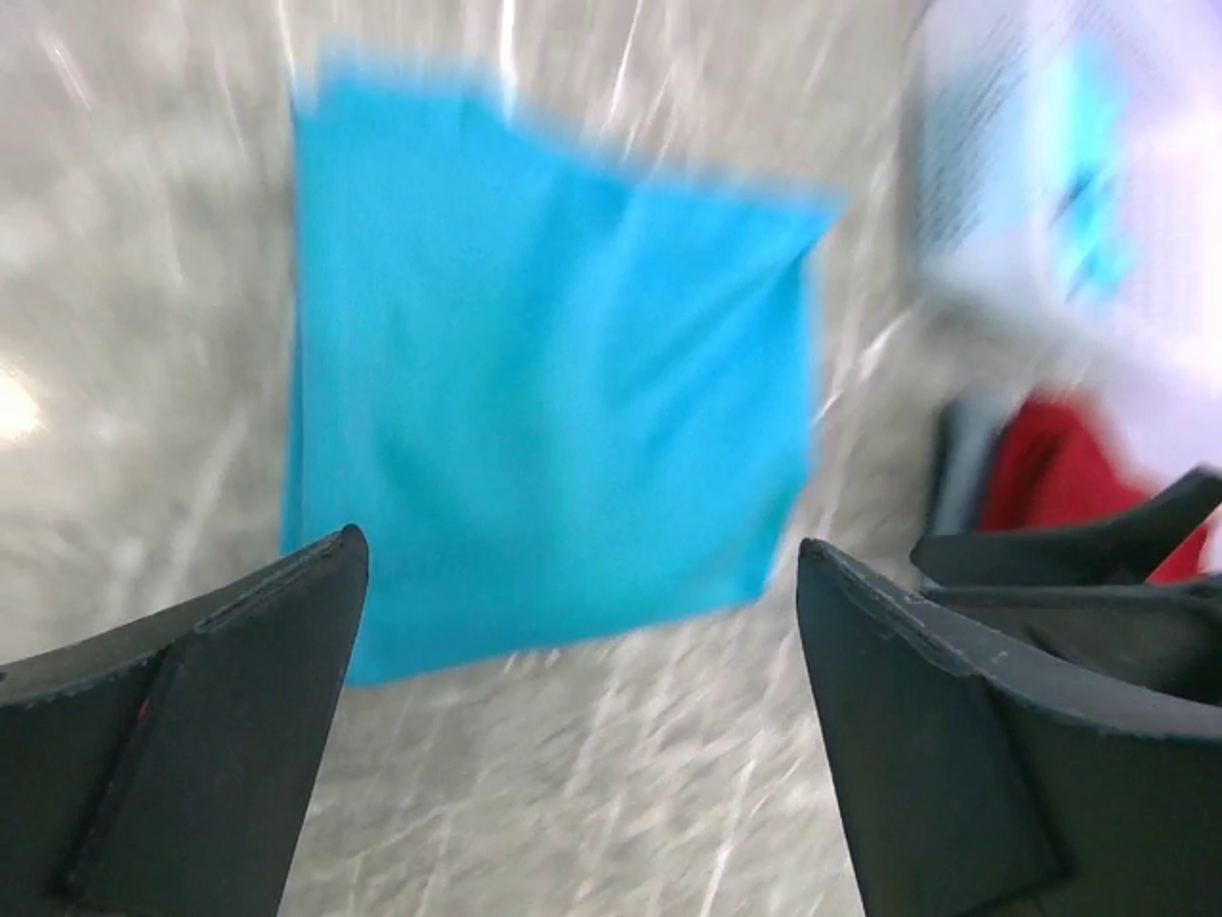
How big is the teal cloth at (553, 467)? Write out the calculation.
Physical size ≈ 20.8 cm
Edge pixels: (549, 646), (563, 144)
Apparent size = √((563 - 549)² + (646 - 144)²) = 502 px
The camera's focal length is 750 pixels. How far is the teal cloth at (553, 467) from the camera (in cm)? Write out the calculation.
Depth = focal length · physical size / apparent size = 750 · 20.8 / 502 = 31.1 cm
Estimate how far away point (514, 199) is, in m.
0.292
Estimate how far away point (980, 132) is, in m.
0.439
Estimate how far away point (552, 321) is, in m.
0.289
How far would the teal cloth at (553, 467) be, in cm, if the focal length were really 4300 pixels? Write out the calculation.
Depth = focal length · physical size / apparent size = 4300 · 20.8 / 502 = 178.2 cm
